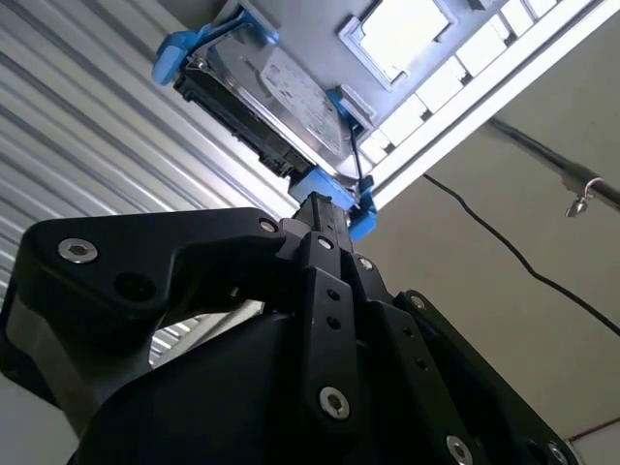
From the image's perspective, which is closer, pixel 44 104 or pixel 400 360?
pixel 400 360

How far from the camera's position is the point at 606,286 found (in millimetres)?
1444

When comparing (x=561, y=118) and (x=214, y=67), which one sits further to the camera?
(x=561, y=118)

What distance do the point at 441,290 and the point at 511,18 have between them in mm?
1320

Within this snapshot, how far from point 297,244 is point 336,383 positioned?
2.30 inches

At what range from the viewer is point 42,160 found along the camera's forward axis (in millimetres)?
333

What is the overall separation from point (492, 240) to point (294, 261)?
55.48 inches

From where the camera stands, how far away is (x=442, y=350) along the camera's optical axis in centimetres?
10.3

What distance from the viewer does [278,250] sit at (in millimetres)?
112

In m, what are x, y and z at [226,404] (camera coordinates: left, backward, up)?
(0.014, -0.064, -0.029)

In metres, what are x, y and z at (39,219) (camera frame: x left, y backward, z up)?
(0.259, -0.366, 0.011)

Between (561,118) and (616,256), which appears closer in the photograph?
(561,118)

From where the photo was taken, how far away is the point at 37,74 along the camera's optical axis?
29.5 centimetres

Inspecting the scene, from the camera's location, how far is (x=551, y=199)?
4.145ft

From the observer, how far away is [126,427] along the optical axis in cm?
5.4

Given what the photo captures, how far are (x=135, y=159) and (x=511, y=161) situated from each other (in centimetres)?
117.6

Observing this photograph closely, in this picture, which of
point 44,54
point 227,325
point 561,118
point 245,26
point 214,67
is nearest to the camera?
point 214,67

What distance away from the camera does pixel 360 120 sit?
0.924ft

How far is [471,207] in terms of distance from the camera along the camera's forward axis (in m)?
1.280

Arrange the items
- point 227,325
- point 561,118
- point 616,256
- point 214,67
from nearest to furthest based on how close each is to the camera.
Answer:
point 214,67
point 227,325
point 561,118
point 616,256

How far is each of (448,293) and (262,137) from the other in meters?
1.467

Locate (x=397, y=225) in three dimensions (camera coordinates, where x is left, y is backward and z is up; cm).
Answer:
(-30.8, -132.4, 1.8)

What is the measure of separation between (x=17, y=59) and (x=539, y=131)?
127.6cm
